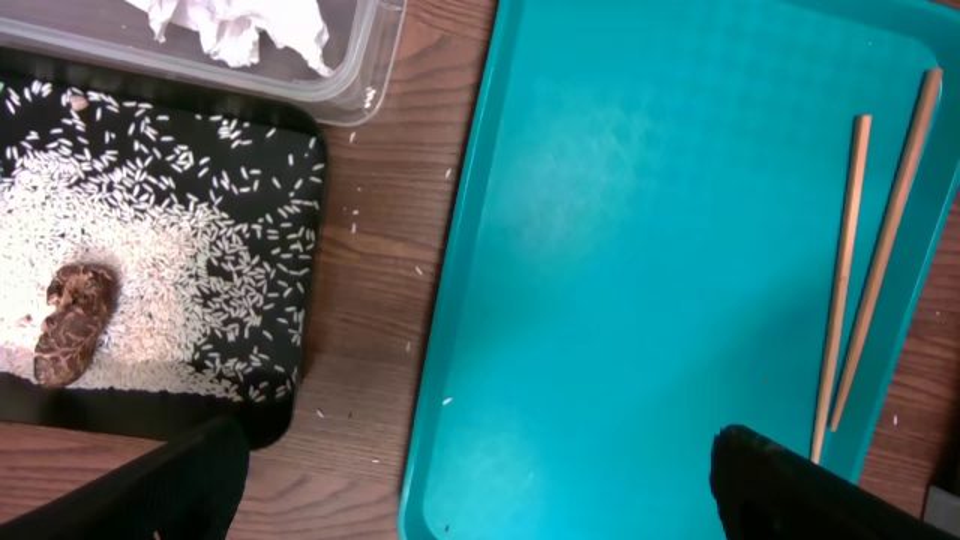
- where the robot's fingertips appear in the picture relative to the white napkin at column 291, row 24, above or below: below
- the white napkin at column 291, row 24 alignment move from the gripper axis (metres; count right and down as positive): [-0.094, -0.077]
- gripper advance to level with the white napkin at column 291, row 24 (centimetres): 20.0
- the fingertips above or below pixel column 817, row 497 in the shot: above
